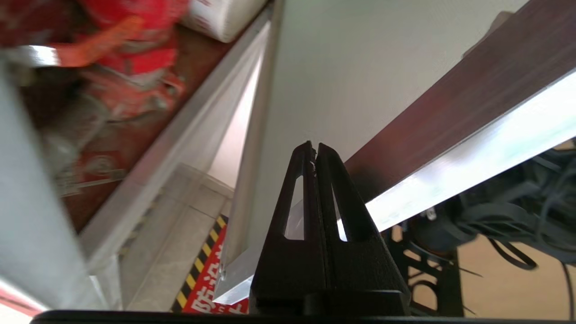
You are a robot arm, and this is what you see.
<question>Is distance camera to pixel [182, 296] smaller than 50 cm? (Y/N)</question>
<answer>N</answer>
<question>Find the depth of pixel [91, 263]. In cm, please. No need to be exact. Leave out the unit.</question>
<answer>29</answer>
<question>what is distance of pixel [475, 206] to the camera
In cm, please. No need to be exact. Leave out the unit.</question>
<answer>36</answer>
<question>What's the z-distance of pixel [116, 155] from the camera? In cm, please. No need to be exact. Leave out the unit.</question>
<answer>34</answer>
